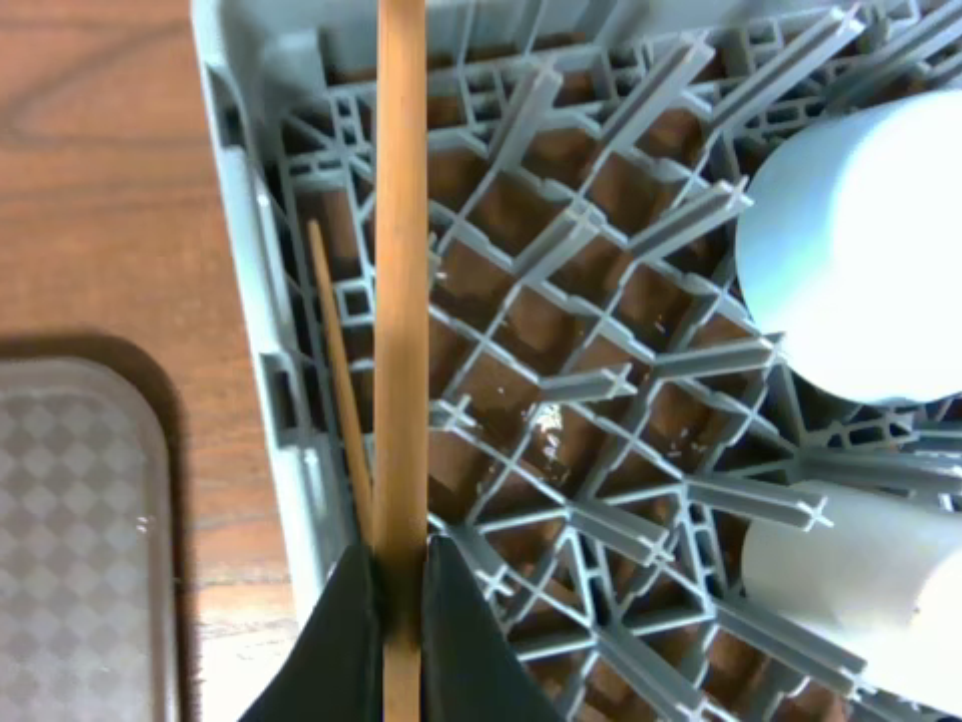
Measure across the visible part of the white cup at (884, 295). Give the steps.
Actual span ~ 10.6 cm
Edge pixels: (884, 105), (884, 404)
Span in pixels = 404 - 105 = 299 px
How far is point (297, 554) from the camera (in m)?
0.194
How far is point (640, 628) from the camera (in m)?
0.273
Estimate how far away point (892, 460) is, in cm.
23.5
